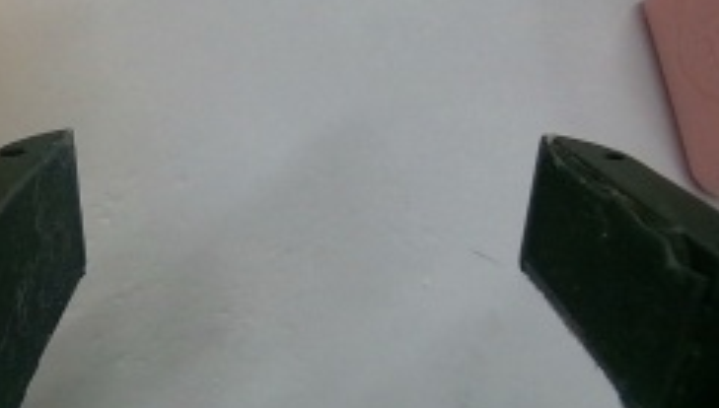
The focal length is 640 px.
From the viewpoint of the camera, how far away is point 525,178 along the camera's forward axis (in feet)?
0.598

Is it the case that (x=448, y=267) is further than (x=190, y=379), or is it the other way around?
(x=448, y=267)

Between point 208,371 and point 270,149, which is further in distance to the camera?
point 270,149

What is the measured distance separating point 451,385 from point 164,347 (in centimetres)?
6.5

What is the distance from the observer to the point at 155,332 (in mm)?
132

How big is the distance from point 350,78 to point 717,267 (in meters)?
0.115

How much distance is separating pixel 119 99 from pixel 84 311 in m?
0.053

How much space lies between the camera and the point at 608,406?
162 mm

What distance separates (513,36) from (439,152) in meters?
0.053

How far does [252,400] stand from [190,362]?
1.5 centimetres

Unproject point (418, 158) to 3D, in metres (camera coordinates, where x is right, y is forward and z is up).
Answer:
(0.015, 0.173, 0.012)

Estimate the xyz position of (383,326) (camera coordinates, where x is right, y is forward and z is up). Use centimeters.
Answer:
(0.5, 15.0, -2.8)

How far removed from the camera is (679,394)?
8.3cm

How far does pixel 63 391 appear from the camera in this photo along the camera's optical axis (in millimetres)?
121

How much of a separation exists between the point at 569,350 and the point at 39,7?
0.516 feet

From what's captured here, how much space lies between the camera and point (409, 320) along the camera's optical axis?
0.503 feet

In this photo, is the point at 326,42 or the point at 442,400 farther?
the point at 326,42

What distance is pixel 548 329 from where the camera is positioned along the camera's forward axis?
0.543 feet

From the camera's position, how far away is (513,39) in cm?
20.3

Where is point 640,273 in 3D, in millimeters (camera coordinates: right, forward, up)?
(35, 86, -9)

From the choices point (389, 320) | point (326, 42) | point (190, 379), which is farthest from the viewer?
point (326, 42)

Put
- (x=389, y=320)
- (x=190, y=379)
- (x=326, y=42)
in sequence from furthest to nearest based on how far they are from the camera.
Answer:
(x=326, y=42), (x=389, y=320), (x=190, y=379)

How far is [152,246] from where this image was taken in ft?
0.455
